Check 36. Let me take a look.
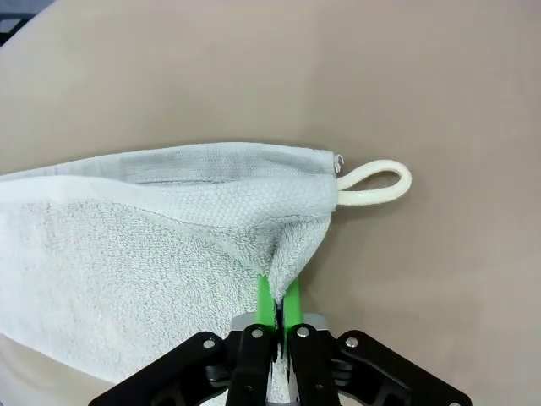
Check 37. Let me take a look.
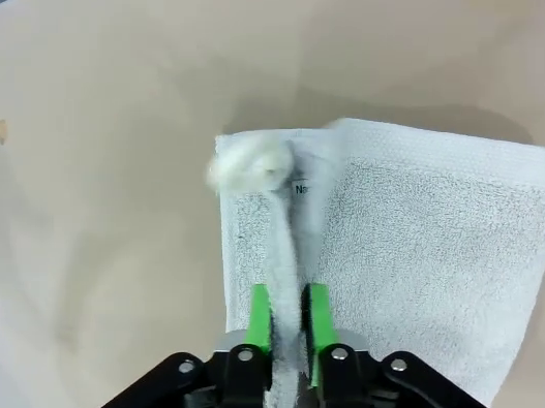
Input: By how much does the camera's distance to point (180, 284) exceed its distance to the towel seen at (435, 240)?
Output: about 7 cm
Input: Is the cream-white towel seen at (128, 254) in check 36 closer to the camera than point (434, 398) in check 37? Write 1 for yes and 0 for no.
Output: 0
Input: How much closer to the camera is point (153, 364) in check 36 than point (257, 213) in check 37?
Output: 10 cm
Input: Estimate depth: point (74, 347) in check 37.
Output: about 27 cm
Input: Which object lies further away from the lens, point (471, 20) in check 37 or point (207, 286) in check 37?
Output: point (207, 286) in check 37
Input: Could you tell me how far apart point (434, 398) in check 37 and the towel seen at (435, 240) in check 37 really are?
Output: about 9 cm
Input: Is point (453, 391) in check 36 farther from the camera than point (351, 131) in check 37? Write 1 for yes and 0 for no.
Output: 0
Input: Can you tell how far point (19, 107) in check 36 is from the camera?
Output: about 17 cm
